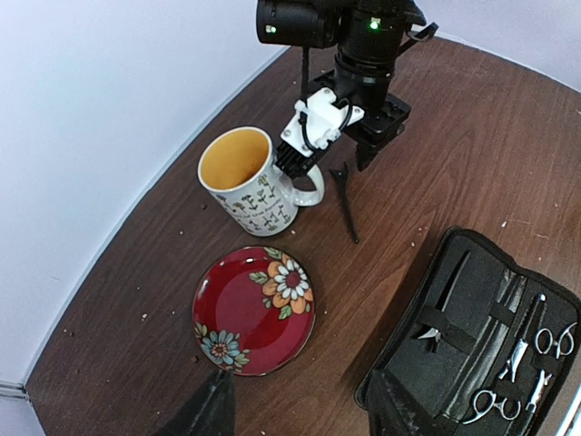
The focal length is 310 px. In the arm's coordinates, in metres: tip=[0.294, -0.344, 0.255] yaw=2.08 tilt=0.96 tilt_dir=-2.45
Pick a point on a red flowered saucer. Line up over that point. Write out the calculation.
Red flowered saucer: at (252, 300)
Going straight down, the gripper lands at: (358, 381)
Error right in the picture ≈ -0.122 m
Error up in the picture ≈ 0.099 m
Picture right, in the arm's axes = (cos(yaw), sin(yaw)) = (cos(2.08), sin(2.08)) = (-0.487, 0.873)
Picture up, in the arm's axes = (-sin(yaw), cos(yaw)) = (-0.873, -0.487)
Move = error right * picture right + error up * picture up = -0.122 * (-0.487, 0.873) + 0.099 * (-0.873, -0.487) = (-0.027, -0.155) m
Target = tip + move = (0.294, -0.344) + (-0.027, -0.155) = (0.267, -0.499) m
Length of the move = sqrt((-0.027)^2 + (-0.155)^2) = 0.157 m
Lined up to begin with (within 0.02 m)? 0.157 >= 0.02, so no
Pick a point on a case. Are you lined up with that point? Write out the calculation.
Case: at (468, 270)
Going straight down, the gripper lands at: (358, 381)
Error right in the picture ≈ 0.130 m
Error up in the picture ≈ 0.103 m
Picture right, in the arm's axes = (cos(yaw), sin(yaw)) = (cos(2.08), sin(2.08)) = (-0.487, 0.873)
Picture up, in the arm's axes = (-sin(yaw), cos(yaw)) = (-0.873, -0.487)
Move = error right * picture right + error up * picture up = 0.130 * (-0.487, 0.873) + 0.103 * (-0.873, -0.487) = (-0.153, 0.063) m
Target = tip + move = (0.294, -0.344) + (-0.153, 0.063) = (0.141, -0.281) m
Length of the move = sqrt((-0.153)^2 + 0.063^2) = 0.165 m
Lined up (within 0.02 m)? 0.165 >= 0.02, so no
